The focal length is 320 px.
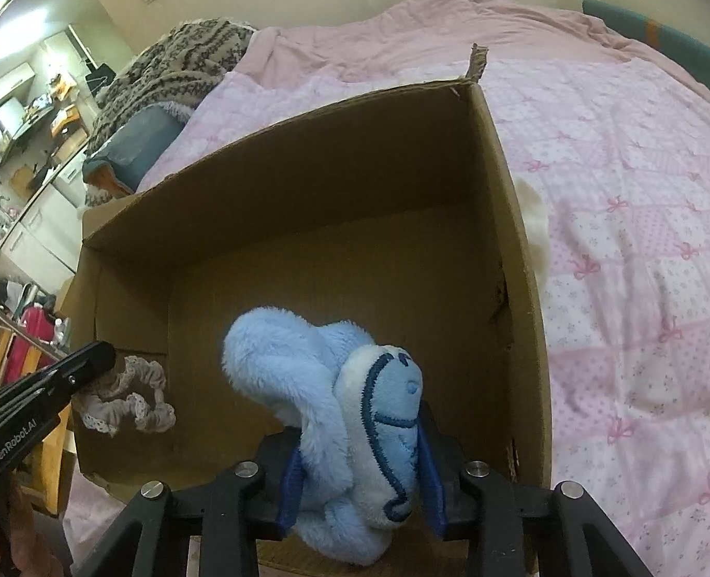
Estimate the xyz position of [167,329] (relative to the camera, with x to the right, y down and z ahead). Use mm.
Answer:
(-177, 33, 262)

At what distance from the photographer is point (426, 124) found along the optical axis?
0.127 m

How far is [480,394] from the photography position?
0.162 m

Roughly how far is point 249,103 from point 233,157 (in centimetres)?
64.1

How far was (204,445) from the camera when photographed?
0.215m

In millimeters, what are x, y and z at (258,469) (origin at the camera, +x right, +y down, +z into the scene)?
(-26, 46, 70)

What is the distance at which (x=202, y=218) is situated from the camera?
19.3 centimetres

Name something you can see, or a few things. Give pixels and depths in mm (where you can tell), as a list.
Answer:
- blue plush toy [346, 437]: 84 mm
- frilly scrunchie [128, 401]
- open cardboard box [517, 261]: 88 mm
- pink quilt [651, 230]

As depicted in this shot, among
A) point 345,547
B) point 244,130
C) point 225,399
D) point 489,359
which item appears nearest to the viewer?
point 345,547

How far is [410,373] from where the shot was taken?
10.1 centimetres

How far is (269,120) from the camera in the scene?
0.537m

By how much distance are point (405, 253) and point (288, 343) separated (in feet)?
0.402

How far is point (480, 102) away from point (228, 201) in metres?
0.147

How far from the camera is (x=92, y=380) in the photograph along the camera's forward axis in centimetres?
14.1

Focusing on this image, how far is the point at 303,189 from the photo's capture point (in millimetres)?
177

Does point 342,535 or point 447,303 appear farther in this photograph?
point 447,303

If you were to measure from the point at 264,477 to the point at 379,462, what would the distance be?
33 mm

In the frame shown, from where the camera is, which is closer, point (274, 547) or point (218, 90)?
point (274, 547)
